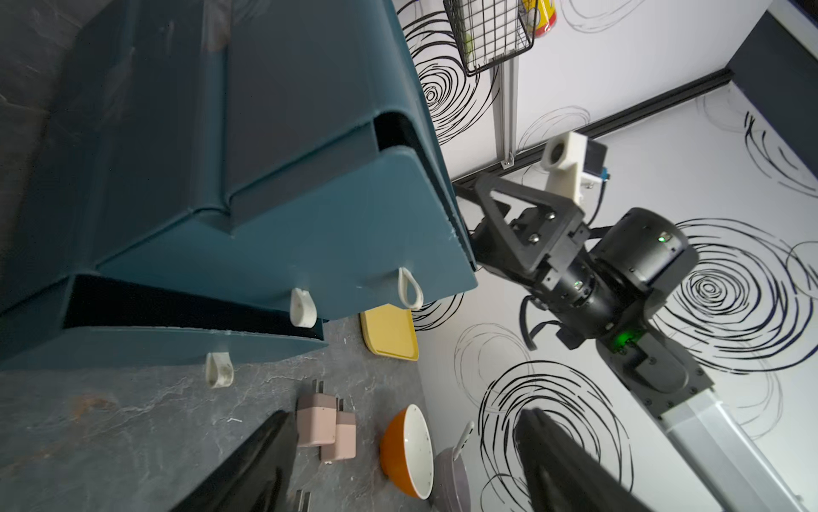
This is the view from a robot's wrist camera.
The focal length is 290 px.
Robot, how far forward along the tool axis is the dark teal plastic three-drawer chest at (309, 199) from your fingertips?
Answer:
3.4 cm forward.
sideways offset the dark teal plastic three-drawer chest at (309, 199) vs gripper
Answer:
3.3 cm to the left, more or less.
